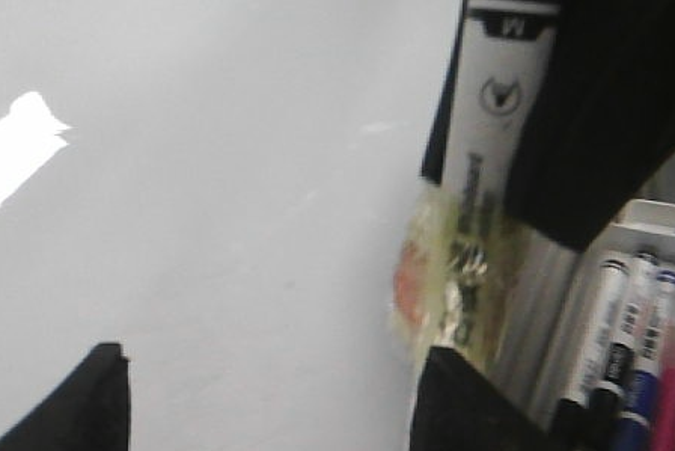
<question>Looking at the image, how far left or right of the fingertips is the white holder at x=648, y=352? Tell me briefly.</question>
<answer>21.9 cm to the right.</answer>
<question>How far away from the viewer does the white holder at x=648, y=352 sit? Tell me briefly.</question>
<answer>Roughly 42.7 cm.</answer>
